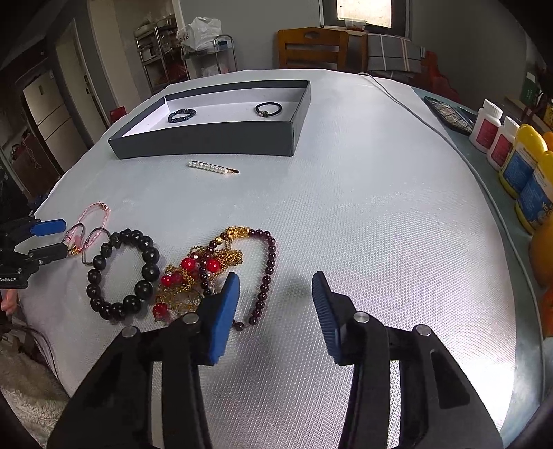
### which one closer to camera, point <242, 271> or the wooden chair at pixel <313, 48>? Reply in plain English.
Point <242, 271>, it seems.

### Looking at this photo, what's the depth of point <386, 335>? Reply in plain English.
63 millimetres or so.

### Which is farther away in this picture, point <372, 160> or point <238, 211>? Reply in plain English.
Point <372, 160>, by depth.

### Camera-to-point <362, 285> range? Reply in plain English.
The depth is 126 millimetres.

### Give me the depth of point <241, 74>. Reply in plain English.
Around 502 millimetres.

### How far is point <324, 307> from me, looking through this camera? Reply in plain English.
Somewhere near 91 millimetres.

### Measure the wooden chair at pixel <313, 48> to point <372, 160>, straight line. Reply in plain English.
1146 millimetres or so.

